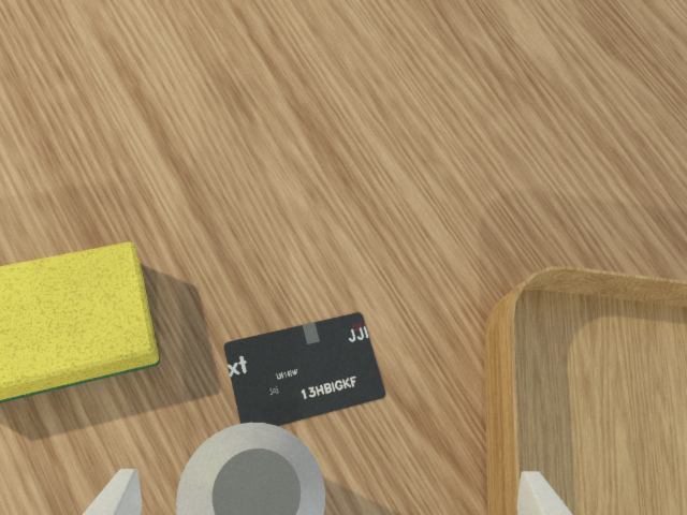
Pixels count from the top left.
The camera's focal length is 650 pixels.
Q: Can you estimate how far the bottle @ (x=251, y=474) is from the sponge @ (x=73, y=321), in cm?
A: About 16.4 cm
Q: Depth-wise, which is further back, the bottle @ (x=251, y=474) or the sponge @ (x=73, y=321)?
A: The sponge
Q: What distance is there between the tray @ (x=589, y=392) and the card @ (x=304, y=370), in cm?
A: About 17.8 cm
